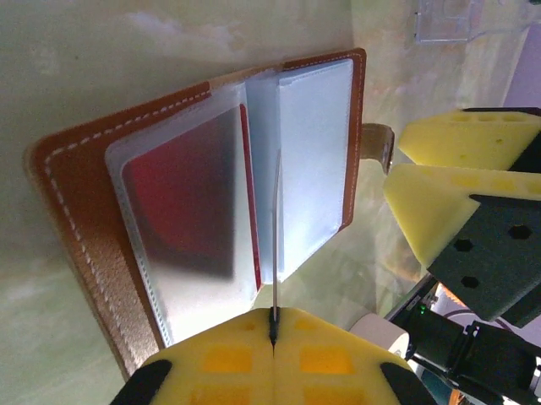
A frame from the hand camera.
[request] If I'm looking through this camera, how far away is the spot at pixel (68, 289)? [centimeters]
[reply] The depth is 9.9cm.
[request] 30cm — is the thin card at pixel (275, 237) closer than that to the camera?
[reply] yes
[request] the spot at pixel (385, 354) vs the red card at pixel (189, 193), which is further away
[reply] The red card at pixel (189, 193) lies farther out.
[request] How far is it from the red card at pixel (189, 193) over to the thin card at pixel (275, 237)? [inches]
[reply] Just about 2.2in.
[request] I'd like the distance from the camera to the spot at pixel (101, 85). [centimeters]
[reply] It's 8.8cm away.
